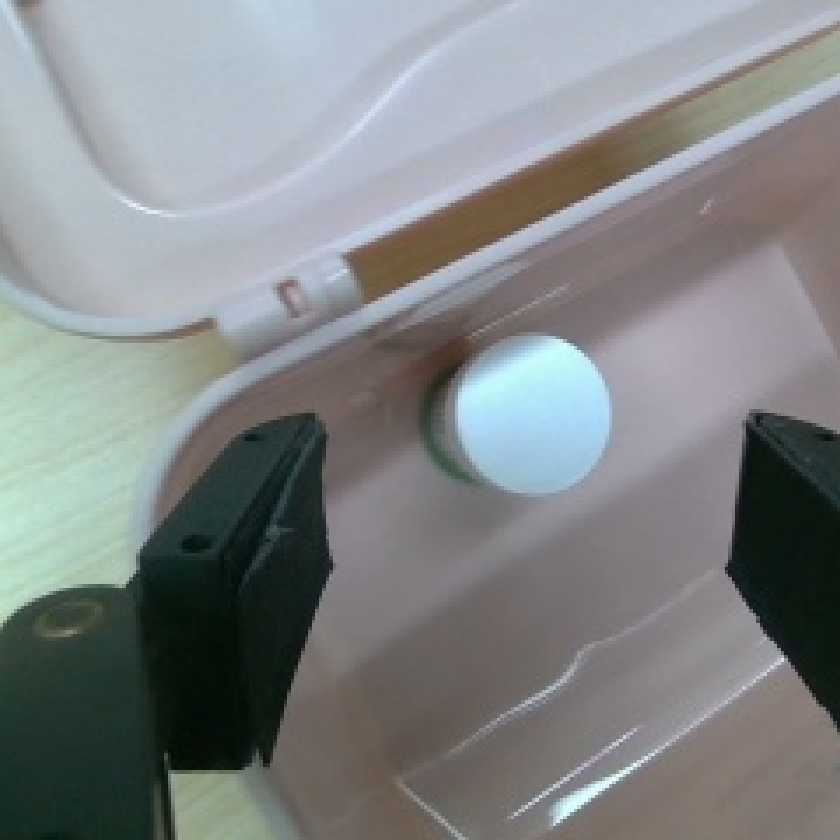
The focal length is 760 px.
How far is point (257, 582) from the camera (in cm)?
7.6
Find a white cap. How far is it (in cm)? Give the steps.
Location: (526, 411)
Opposite edges: (442, 416), (610, 416)
Span in pixels = 610 - 442 = 168 px
Actual span: about 4.2 cm
Depth = focal length * actual span / span in pixels = 760 * 4.2 / 168 = 19.0 cm
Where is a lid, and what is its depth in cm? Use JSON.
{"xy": [166, 148], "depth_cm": 13.5}
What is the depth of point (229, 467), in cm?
8.6
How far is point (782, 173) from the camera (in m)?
0.243
